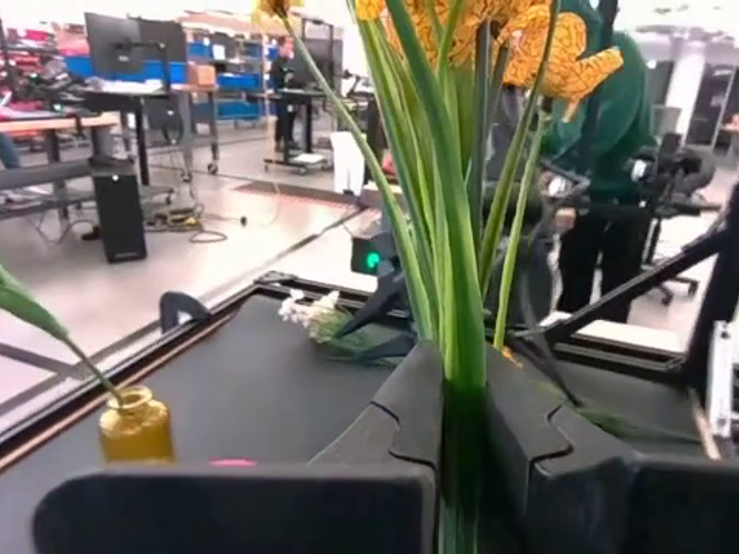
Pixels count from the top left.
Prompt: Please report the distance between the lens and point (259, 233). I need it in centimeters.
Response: I'd say 412.5 centimeters.

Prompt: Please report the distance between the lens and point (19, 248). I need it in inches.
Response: Approximately 139.8 inches.

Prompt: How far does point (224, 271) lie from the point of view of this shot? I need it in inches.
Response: I'd say 131.9 inches.

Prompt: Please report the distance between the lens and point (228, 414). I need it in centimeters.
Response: 61.1 centimeters.

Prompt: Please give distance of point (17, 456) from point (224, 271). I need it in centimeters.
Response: It comes to 288.3 centimeters.

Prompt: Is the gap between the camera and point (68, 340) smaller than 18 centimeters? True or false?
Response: false

